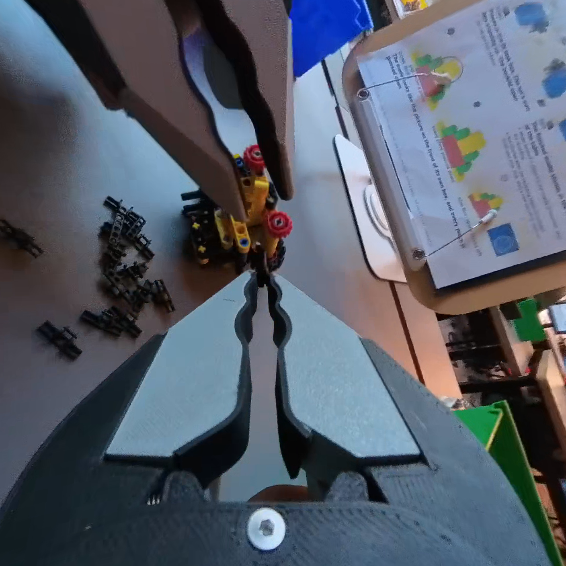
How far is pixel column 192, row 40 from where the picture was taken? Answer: About 299 millimetres.
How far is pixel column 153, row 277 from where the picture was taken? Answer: About 193 millimetres.
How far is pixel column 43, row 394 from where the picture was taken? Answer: About 132 millimetres.
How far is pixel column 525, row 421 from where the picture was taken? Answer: About 1718 millimetres.
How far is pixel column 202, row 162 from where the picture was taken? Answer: About 124 millimetres.
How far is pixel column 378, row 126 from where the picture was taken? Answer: About 380 millimetres.
